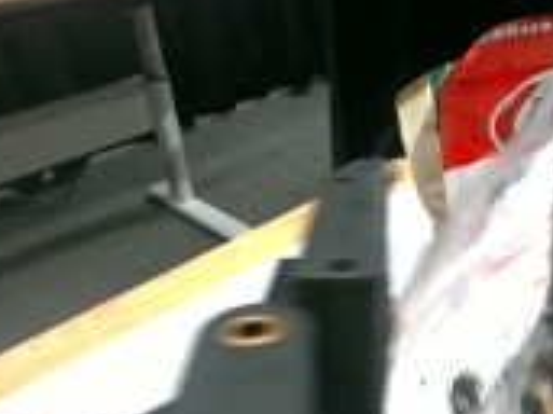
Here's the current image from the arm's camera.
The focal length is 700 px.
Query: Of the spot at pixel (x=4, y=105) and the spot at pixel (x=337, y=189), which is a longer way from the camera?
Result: Probably the spot at pixel (x=4, y=105).
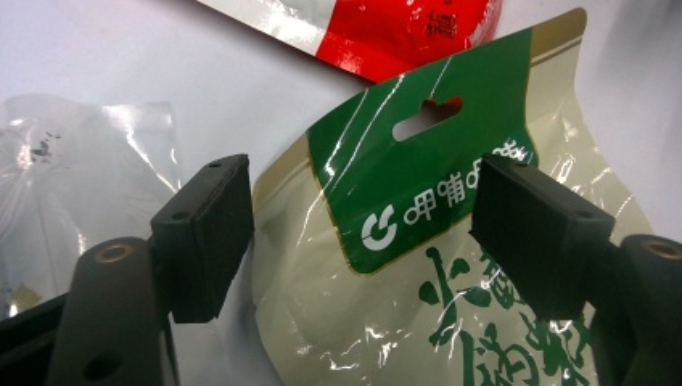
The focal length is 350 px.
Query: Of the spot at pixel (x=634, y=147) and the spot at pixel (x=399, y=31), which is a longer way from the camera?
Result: Probably the spot at pixel (x=634, y=147).
